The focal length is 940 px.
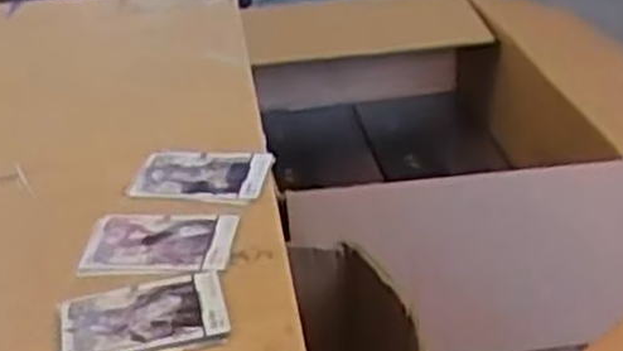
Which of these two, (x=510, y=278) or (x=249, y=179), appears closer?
(x=249, y=179)

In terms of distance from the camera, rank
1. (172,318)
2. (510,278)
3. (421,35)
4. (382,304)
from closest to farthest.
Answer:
(172,318) < (382,304) < (510,278) < (421,35)

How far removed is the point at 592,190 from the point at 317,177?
26.28 inches

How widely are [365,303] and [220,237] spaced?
34.8 cm

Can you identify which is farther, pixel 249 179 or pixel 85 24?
pixel 85 24

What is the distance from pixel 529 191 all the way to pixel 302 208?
25.4 centimetres

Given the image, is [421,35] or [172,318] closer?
[172,318]

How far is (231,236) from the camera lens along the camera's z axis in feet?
2.15

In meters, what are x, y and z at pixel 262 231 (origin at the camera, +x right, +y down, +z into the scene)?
(-0.034, 0.039, 0.663)

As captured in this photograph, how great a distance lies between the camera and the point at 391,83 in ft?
5.34

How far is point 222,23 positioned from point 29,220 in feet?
1.39

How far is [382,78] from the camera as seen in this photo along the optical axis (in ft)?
5.21

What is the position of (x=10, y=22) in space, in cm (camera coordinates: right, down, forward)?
(-32.5, -16.6, 102.9)

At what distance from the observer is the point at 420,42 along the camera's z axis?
4.701ft

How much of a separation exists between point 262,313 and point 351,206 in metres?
0.46

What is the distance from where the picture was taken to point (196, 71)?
947 mm

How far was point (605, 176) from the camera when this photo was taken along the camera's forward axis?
1058mm

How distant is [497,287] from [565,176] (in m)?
0.15

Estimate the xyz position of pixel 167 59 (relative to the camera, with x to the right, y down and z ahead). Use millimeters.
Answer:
(-143, -114, 935)

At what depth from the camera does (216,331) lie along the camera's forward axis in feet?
1.88

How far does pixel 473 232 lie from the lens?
105.9cm

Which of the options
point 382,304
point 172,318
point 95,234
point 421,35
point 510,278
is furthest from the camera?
point 421,35

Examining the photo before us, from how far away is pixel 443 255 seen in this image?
1.07m
